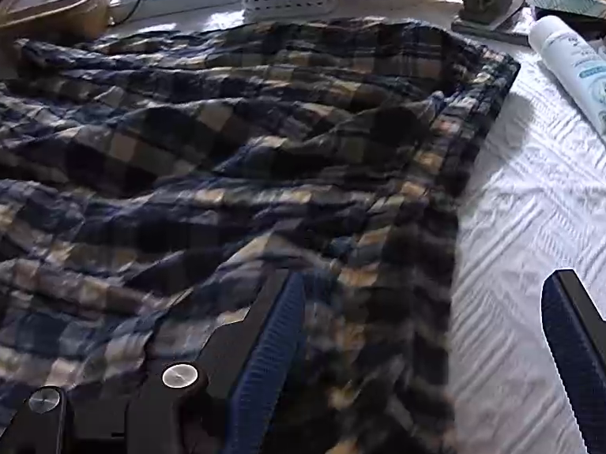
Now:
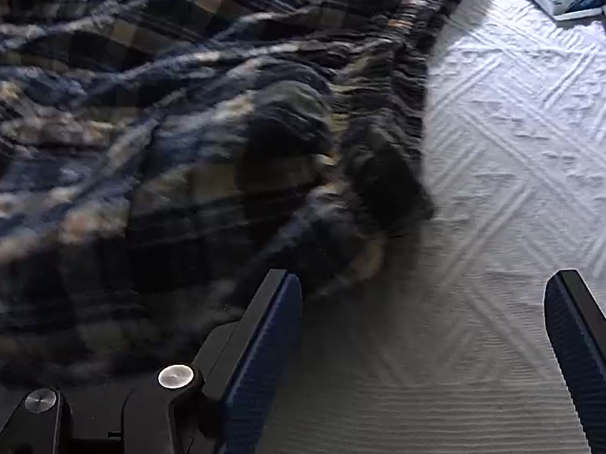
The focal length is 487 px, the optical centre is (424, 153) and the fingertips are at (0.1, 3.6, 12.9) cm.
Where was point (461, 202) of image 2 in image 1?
[485, 418]
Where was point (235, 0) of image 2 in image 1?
[243, 116]
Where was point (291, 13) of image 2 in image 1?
[304, 139]
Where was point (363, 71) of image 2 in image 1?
[382, 251]
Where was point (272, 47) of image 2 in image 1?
[282, 193]
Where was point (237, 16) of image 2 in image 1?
[245, 137]
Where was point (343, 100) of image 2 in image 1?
[358, 304]
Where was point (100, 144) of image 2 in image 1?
[98, 307]
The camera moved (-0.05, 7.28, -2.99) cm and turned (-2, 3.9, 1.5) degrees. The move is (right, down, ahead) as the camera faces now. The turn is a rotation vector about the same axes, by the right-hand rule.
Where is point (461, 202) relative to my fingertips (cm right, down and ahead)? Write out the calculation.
In image 1: (485, 418)
Lens distortion: too large to triangulate
Depth ≈ 19.8 cm
Right of the camera = (x - centre x) · depth / focal length = (461 - 424) · 19.8 / 487 = 1.5 cm
Down from the camera = (y - centre y) · depth / focal length = (202 - 153) · 19.8 / 487 = 2.0 cm
From the fingertips = (right, down, depth) - fingertips = (1.5, 2.0, 19.8) - (0.1, 3.6, 12.9) = (1.4, -1.6, 6.9) cm
Between the fingers? no
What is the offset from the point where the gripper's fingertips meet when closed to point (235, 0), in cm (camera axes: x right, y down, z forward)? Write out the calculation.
In image 1: (243, 116)
Lens distortion: too large to triangulate
Depth ≈ 29.4 cm
Right of the camera ≈ -12.5 cm
Down from the camera ≈ -10.1 cm
From the fingertips = (right, down, depth) - fingertips = (-12.5, -10.1, 29.4) - (0.1, 3.6, 12.9) = (-12.6, -13.7, 16.5) cm
Between the fingers? no
